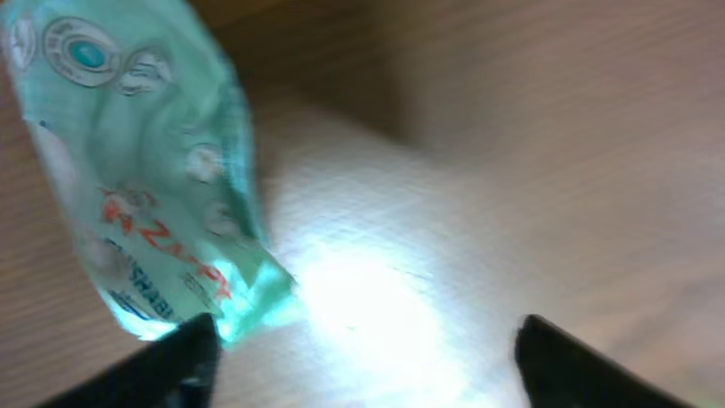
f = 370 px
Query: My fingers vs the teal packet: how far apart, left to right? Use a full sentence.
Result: For the fingers to line up with the teal packet, the hand should shift 5.4cm left.
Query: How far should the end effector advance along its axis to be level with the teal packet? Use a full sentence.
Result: The forward distance from the fingertips along the tool axis to the teal packet is 1.7cm.
